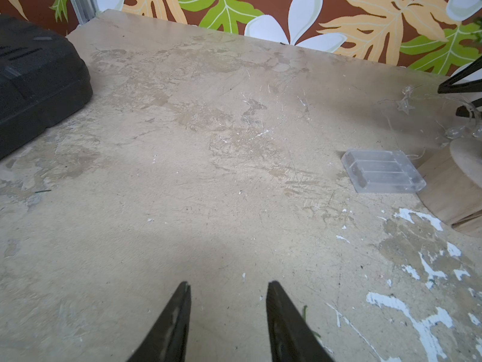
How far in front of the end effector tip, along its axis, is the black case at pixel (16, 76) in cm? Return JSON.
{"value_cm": 14.3}
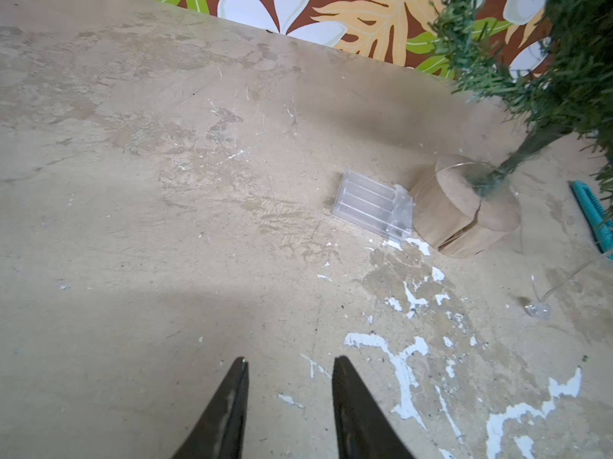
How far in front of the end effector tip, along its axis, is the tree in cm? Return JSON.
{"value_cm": 11.7}
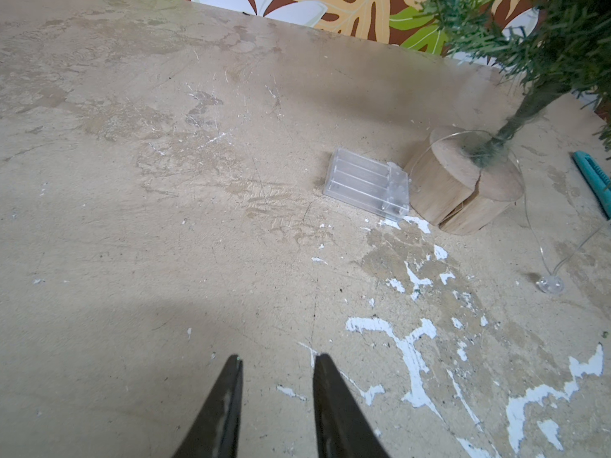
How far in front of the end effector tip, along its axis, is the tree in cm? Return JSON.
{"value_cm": 12.5}
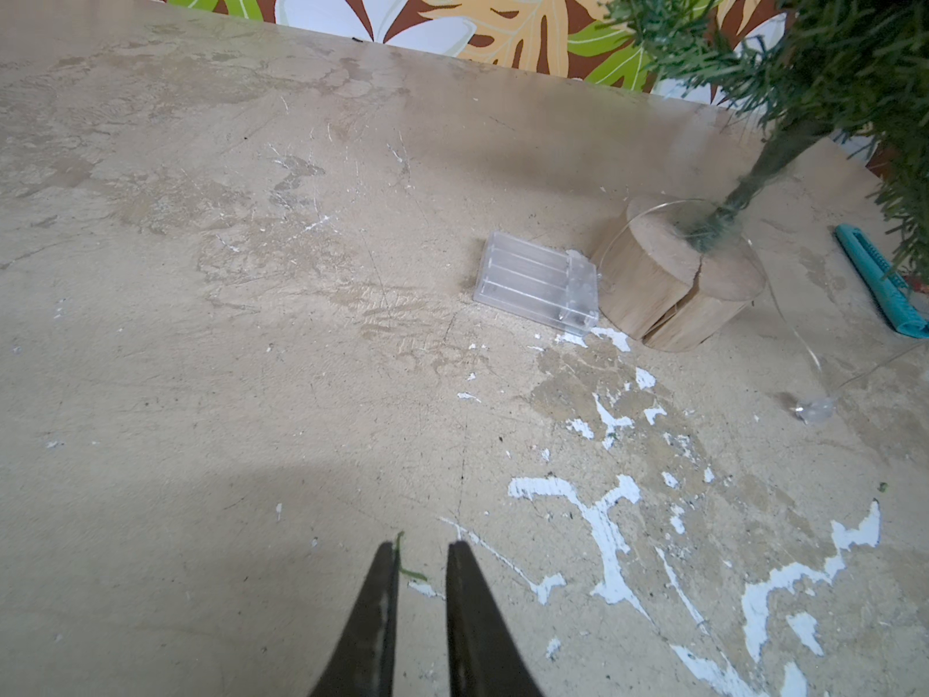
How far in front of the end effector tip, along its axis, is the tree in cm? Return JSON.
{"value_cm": 12.2}
